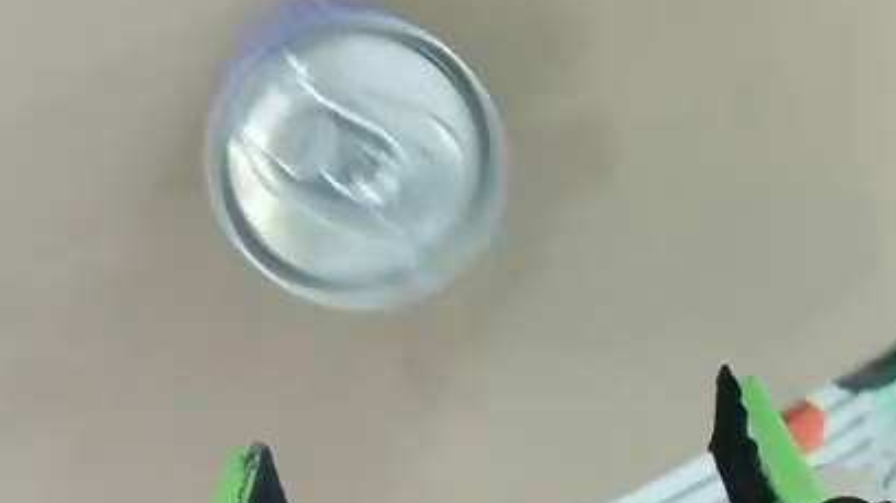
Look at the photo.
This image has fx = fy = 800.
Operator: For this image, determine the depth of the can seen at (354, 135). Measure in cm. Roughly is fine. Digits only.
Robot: 14
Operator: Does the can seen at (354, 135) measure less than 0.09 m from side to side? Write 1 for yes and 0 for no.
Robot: 1
